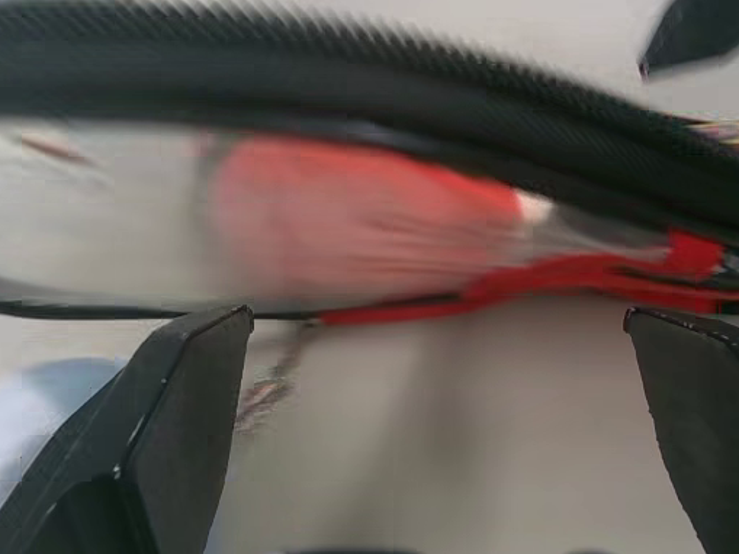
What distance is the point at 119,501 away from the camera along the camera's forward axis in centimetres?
6.1

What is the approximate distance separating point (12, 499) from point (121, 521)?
11mm

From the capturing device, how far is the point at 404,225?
0.13 metres

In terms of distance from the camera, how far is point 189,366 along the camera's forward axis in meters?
0.07

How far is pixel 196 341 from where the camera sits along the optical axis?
0.260 feet

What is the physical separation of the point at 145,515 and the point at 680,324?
0.256 feet

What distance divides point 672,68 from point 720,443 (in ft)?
0.43

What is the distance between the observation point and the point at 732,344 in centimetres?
7.3

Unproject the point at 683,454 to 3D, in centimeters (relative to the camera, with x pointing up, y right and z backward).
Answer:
(-2.7, 4.8, -8.4)

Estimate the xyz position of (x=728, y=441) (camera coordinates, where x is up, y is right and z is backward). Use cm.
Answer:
(-2.2, 4.7, -7.3)

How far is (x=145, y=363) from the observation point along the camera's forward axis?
7.3 centimetres

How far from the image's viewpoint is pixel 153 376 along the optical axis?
0.07m

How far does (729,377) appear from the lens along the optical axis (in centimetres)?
7.2

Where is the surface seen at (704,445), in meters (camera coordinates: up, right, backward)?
(-0.024, 0.048, -0.078)

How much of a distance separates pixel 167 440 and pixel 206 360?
16 millimetres

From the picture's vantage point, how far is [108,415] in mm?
66
